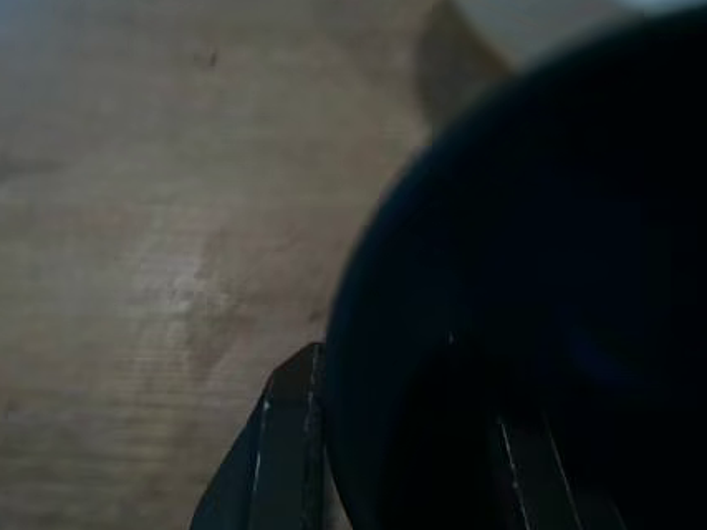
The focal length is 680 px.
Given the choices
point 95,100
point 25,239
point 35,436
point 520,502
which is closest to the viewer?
point 520,502

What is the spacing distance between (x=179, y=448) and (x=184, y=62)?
106mm

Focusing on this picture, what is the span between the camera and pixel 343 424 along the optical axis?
0.08 m

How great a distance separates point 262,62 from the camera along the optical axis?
7.08 inches

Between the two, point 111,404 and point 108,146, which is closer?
point 111,404

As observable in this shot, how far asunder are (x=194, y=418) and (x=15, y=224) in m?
0.06

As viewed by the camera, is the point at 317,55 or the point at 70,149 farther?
the point at 317,55

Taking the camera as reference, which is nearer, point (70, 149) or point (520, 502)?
point (520, 502)

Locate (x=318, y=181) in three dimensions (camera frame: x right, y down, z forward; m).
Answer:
(-0.008, -0.019, 0.154)

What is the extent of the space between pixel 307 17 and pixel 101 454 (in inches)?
5.35

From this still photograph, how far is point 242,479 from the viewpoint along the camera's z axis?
2.87 inches

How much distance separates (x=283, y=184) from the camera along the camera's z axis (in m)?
0.15

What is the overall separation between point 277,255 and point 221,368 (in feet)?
0.09

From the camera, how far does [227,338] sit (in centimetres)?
12.5

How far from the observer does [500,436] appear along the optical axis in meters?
0.07

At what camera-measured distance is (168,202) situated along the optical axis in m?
0.14

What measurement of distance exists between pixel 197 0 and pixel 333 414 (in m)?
0.15

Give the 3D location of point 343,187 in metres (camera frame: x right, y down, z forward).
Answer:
(-0.002, -0.017, 0.154)

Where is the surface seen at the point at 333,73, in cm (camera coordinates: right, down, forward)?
(-0.5, -5.0, 18.0)

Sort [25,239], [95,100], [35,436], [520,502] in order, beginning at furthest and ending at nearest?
[95,100] → [25,239] → [35,436] → [520,502]

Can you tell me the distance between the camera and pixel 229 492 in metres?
0.07

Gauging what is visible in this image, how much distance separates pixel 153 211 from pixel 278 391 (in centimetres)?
6.9

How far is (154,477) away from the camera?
108mm
